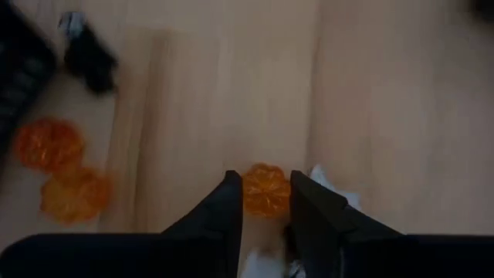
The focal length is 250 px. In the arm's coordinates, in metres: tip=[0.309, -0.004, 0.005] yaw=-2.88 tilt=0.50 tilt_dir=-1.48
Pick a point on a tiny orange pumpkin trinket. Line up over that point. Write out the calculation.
Tiny orange pumpkin trinket: pixel (265, 182)
Where the gripper would land: (272, 184)
Error right in the image: about -0.003 m
Error up in the image: about 0.001 m
Image right, in the arm's axes = (cos(yaw), sin(yaw)) = (cos(-2.88), sin(-2.88)) = (-0.966, -0.259)
Image up, in the arm's axes = (-sin(yaw), cos(yaw)) = (0.259, -0.966)
Move = error right * image right + error up * image up = -0.003 * (-0.966, -0.259) + 0.001 * (0.259, -0.966) = (0.003, 0.000) m
Goal = tip + move = (0.309, -0.004) + (0.003, 0.000) = (0.312, -0.004) m
Length of the move = sqrt(0.003^2 + 0.000^2) = 0.003 m
Lined up already (within 0.02 m)? 0.003 < 0.02, so yes
